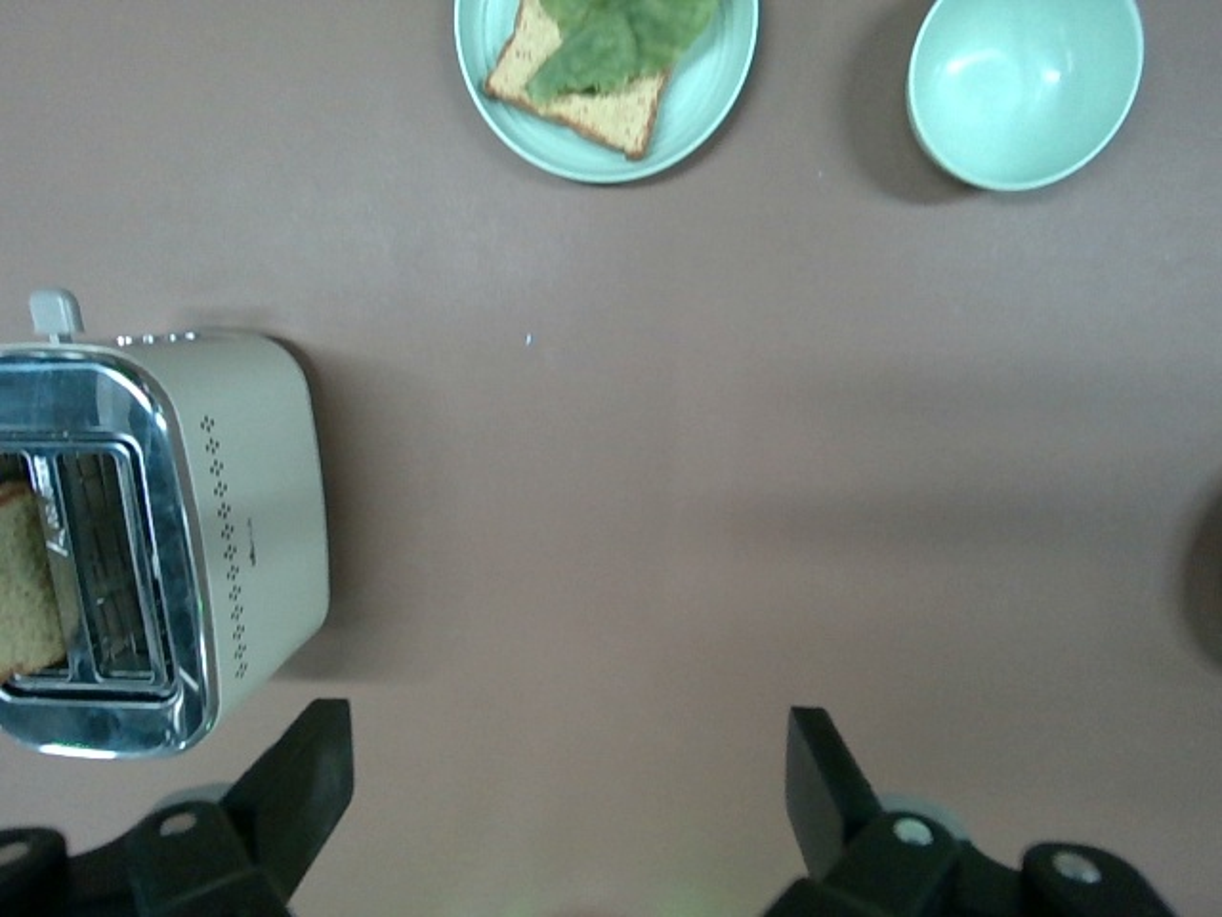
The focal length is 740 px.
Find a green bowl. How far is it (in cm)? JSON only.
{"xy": [1024, 88], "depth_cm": 47.6}
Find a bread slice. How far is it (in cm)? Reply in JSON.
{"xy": [25, 608], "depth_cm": 42.2}
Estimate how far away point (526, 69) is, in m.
0.480
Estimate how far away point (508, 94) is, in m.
0.484
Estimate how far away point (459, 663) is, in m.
0.611
